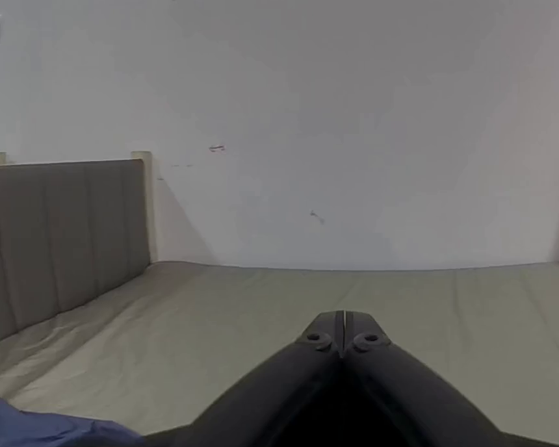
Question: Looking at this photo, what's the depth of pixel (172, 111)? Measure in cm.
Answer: 123.6 cm.

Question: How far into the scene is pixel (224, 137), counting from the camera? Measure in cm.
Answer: 120.9 cm.

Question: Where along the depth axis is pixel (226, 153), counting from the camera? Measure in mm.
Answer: 1218 mm.

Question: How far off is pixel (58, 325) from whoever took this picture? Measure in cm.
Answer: 76.0 cm.

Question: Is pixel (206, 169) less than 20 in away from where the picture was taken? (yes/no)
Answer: No.

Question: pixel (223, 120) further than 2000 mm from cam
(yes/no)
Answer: No.

